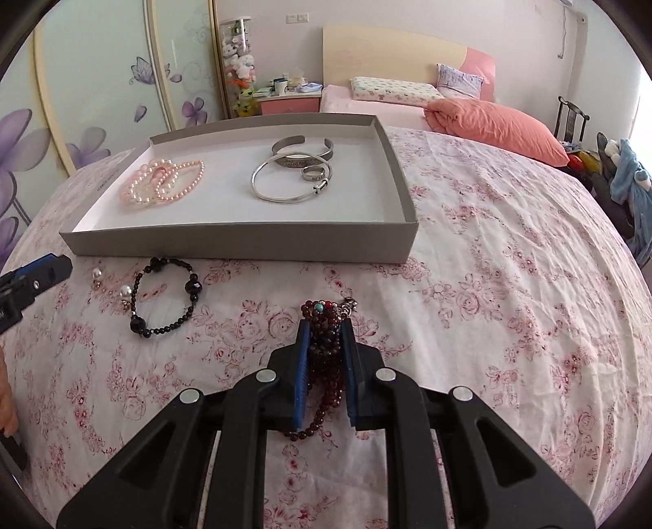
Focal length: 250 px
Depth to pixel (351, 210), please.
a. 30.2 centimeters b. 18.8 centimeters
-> b
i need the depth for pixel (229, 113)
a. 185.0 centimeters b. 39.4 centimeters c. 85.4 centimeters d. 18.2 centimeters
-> a
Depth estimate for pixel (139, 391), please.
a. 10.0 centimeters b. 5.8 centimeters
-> a
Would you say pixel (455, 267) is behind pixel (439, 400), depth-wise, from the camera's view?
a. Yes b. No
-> a
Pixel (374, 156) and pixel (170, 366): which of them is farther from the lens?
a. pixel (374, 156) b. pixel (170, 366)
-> a
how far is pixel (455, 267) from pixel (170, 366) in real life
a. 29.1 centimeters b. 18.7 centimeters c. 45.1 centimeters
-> b
